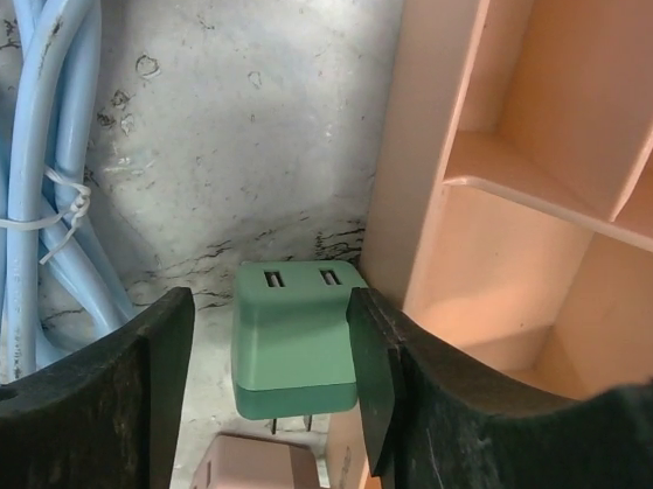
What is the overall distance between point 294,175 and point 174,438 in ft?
0.264

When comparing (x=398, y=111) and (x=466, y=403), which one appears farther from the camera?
(x=398, y=111)

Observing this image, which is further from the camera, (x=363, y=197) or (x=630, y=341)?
(x=363, y=197)

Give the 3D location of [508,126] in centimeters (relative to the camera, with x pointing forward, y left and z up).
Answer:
(13.9, -4.9, 3.2)

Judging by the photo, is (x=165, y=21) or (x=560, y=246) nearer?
(x=165, y=21)

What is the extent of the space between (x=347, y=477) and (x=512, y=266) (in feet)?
0.332

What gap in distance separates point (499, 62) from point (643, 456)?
120 millimetres

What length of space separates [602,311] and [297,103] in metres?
0.105

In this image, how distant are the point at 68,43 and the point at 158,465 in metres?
0.093

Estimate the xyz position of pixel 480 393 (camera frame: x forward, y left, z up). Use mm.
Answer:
(74, -22, -21)

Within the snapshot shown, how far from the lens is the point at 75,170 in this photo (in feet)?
0.401

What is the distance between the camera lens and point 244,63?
0.134m

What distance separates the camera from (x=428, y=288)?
154 mm

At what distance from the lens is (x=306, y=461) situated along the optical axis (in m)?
0.217

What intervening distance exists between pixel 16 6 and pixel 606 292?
0.163 metres

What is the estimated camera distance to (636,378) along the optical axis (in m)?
0.138

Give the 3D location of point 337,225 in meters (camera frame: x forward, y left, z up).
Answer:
(0.167, -0.003, 0.006)

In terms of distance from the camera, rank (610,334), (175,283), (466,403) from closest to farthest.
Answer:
(466,403)
(610,334)
(175,283)

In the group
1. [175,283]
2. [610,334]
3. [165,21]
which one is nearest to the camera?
[165,21]

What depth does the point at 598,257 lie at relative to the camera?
0.150 metres

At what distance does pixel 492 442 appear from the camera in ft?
0.174

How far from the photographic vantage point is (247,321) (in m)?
0.146

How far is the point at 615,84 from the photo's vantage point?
10.2 centimetres
